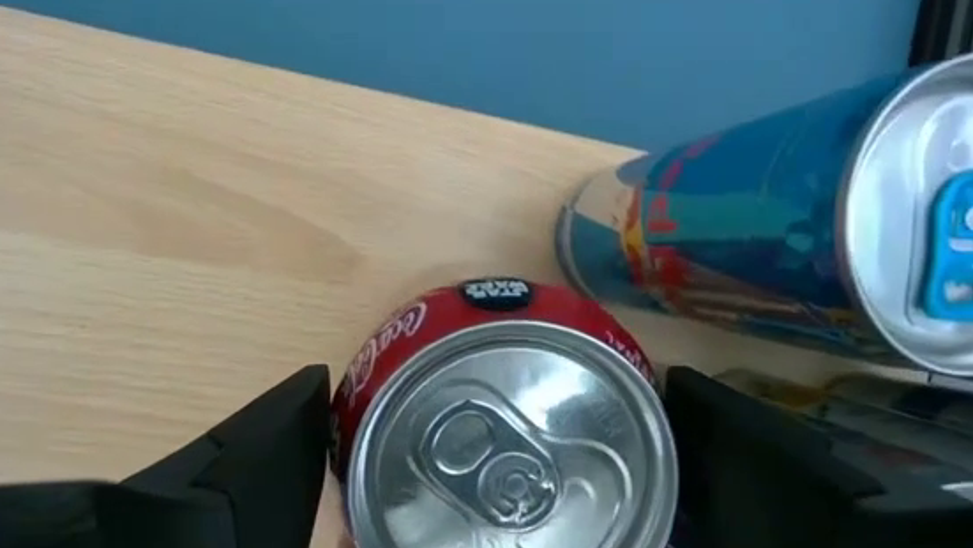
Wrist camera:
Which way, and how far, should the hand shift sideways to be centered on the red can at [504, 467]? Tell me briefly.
From here, 0.002 meters to the left.

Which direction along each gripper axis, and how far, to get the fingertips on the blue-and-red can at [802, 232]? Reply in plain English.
0.050 meters to the right, 0.032 meters up and 0.000 meters forward to reach the blue-and-red can at [802, 232].

